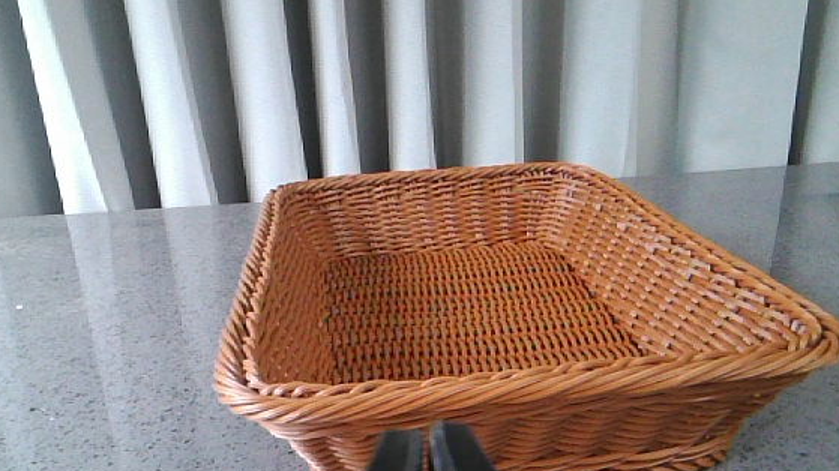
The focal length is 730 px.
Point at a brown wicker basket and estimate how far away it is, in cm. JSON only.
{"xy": [526, 303], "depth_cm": 46.1}
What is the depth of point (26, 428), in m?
0.371
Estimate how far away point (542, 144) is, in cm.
80.0
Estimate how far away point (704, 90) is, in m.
0.786
